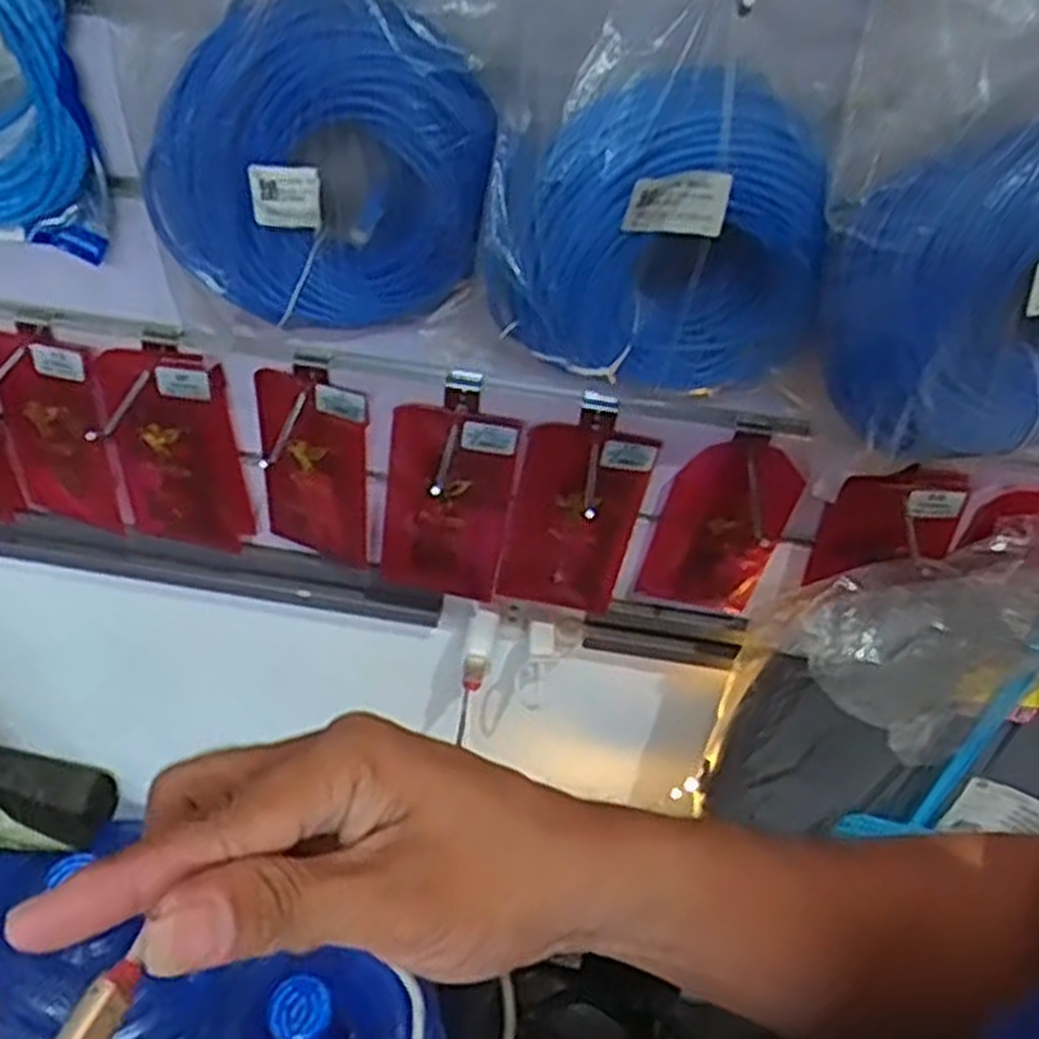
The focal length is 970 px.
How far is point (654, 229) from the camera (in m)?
0.451
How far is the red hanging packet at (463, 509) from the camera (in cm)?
68.2
